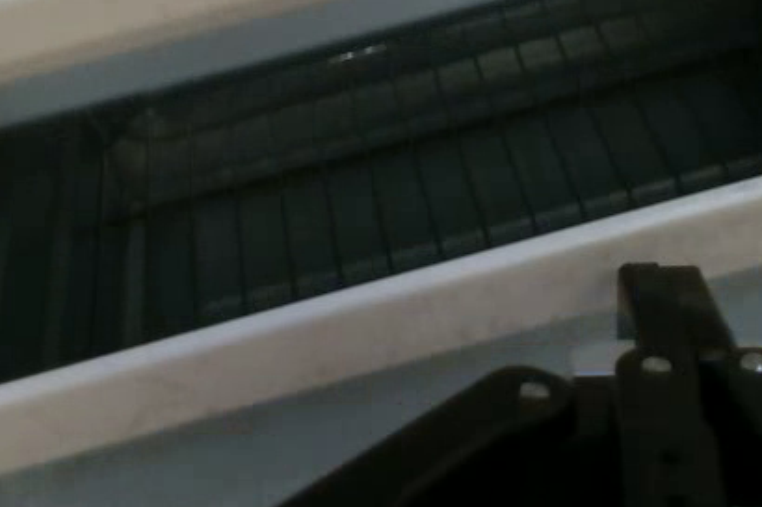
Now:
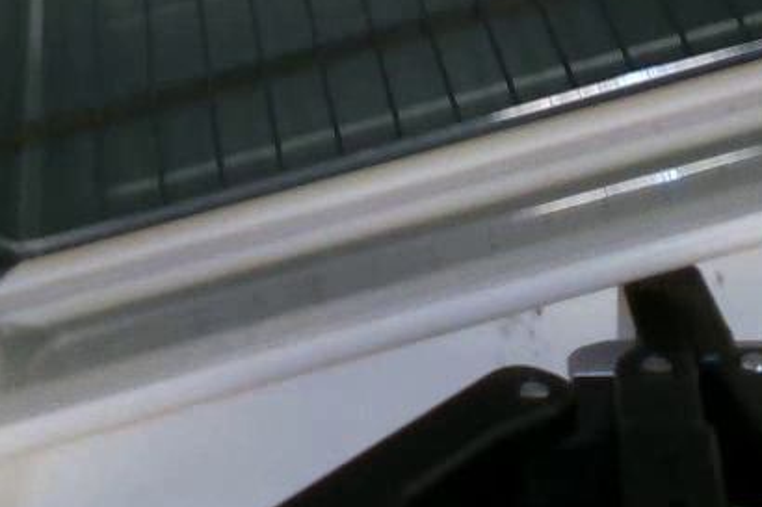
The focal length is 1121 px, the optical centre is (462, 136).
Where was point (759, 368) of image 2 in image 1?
on the gripper
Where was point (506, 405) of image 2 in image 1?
on the gripper
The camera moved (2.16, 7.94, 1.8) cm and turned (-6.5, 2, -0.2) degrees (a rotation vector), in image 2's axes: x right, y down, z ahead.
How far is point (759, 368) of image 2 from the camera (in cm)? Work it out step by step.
Same point in image 1: it moves with the camera, so can't triangulate
Depth ≈ 13.6 cm
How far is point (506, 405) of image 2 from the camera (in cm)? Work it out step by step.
Same point in image 1: it moves with the camera, so can't triangulate
Depth ≈ 12.9 cm
